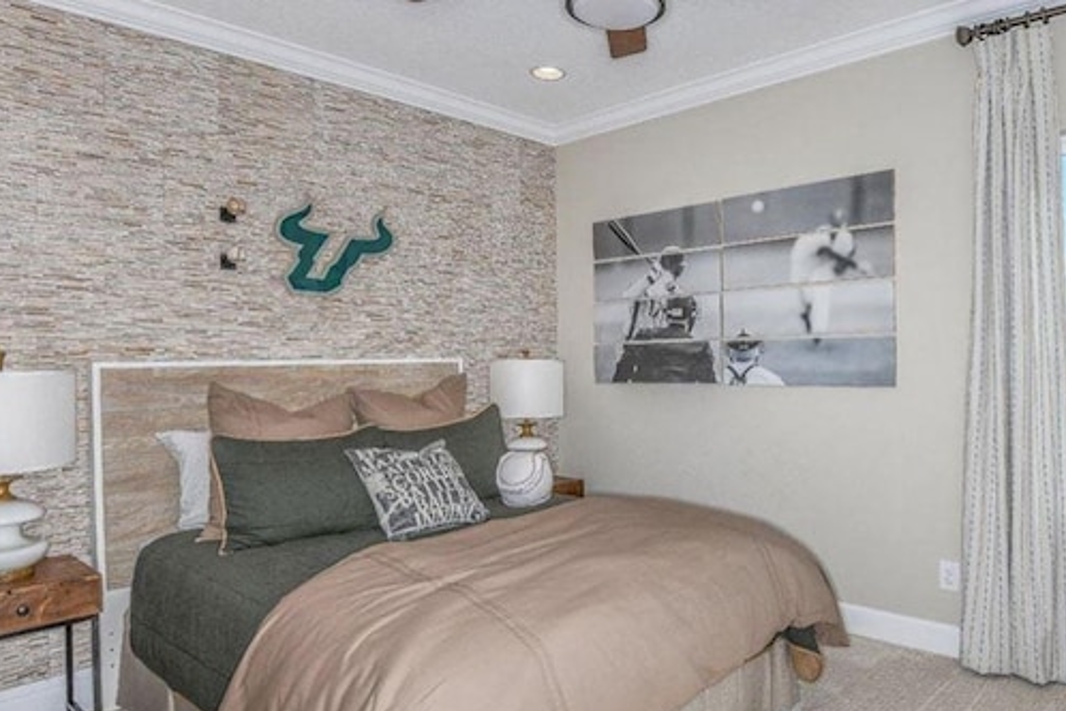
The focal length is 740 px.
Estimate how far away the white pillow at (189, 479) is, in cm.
291.8
